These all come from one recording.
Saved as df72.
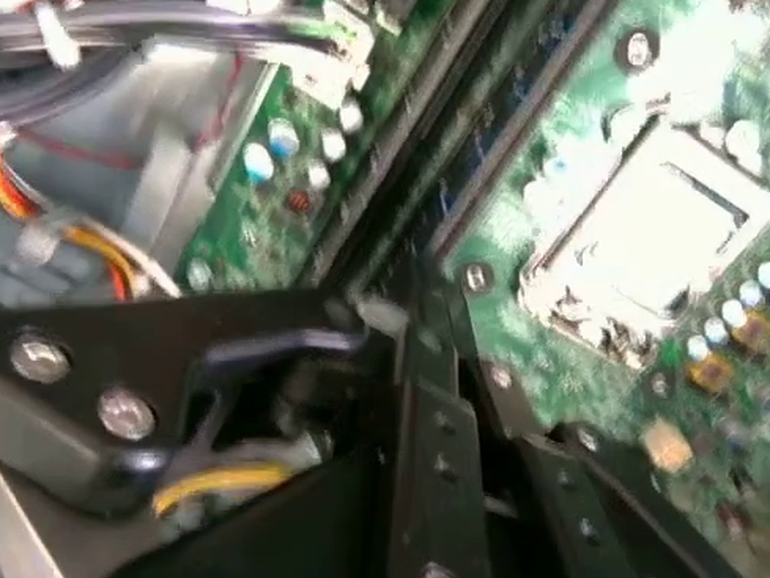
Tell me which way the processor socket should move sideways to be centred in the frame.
Left.
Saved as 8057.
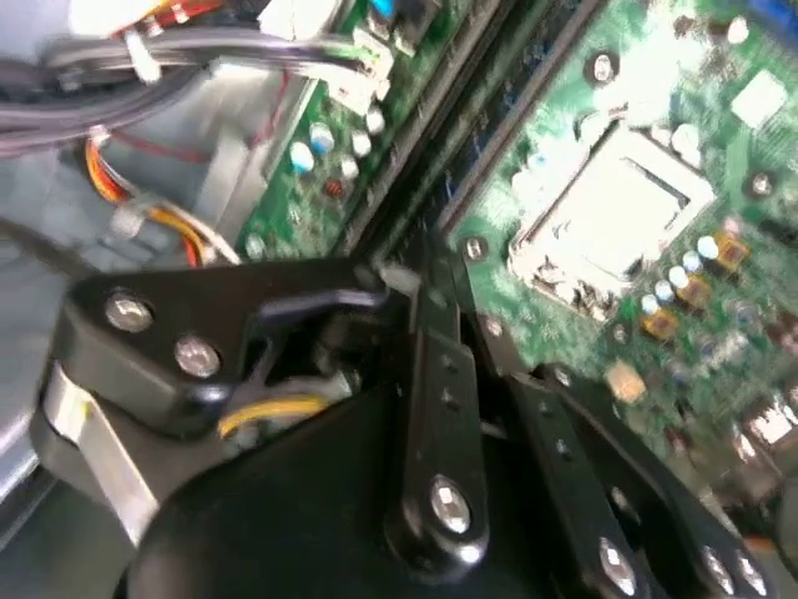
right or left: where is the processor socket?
Right.
